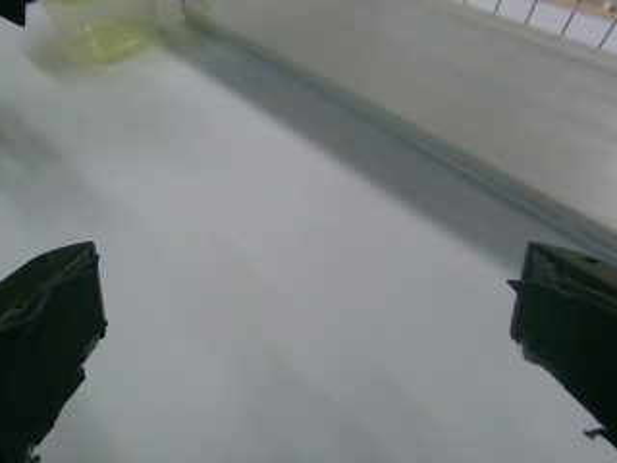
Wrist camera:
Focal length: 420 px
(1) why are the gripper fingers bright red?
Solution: They aren't red, the gripper fingers are black or very dark.
(2) distance from camera to the bowl @ (99, 29)? Measure in cm. Digits only.
Solution: 31.3
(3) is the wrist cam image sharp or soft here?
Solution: It's soft and blurry, with little fine detail.
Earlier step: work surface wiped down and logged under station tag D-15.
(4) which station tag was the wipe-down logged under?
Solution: Station tag D-15.
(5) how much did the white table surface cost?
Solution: Can't tell from a photo.
